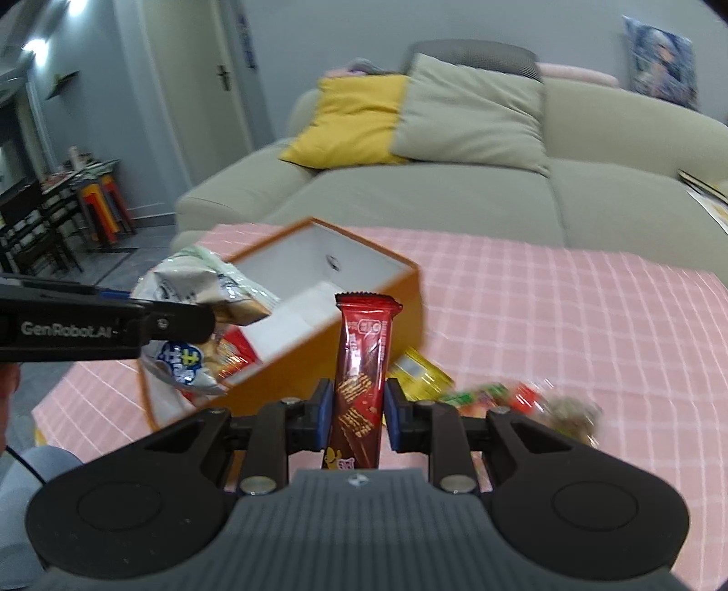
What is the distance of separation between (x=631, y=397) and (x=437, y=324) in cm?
25.8

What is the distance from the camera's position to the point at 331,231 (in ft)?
1.456

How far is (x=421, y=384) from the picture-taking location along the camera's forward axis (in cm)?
33.7

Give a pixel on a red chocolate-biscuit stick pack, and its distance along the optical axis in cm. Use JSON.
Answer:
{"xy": [362, 363], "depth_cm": 14.5}

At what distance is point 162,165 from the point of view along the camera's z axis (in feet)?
6.219

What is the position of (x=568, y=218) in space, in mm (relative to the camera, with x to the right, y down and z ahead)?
(429, -182, 589)

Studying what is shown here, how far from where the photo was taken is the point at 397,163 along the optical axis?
0.899 meters

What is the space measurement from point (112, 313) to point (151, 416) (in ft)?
0.618

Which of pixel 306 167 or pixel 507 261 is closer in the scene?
pixel 507 261

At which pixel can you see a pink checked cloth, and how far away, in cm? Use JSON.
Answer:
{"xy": [568, 318], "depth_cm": 38.3}

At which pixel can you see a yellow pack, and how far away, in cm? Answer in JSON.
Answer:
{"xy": [421, 370], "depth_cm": 35.0}

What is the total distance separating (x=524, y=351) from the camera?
1.183 ft

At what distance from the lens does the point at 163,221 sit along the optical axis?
2152 millimetres

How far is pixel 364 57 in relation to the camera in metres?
1.126

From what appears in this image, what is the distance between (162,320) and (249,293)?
0.174ft

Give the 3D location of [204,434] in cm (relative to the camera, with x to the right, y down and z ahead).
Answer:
(-3.8, 3.1, 7.4)

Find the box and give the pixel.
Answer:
(400, 299)

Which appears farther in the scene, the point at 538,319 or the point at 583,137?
the point at 583,137

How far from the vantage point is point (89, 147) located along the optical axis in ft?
6.412

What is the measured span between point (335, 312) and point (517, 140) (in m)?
0.712

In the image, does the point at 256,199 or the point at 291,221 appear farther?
the point at 256,199
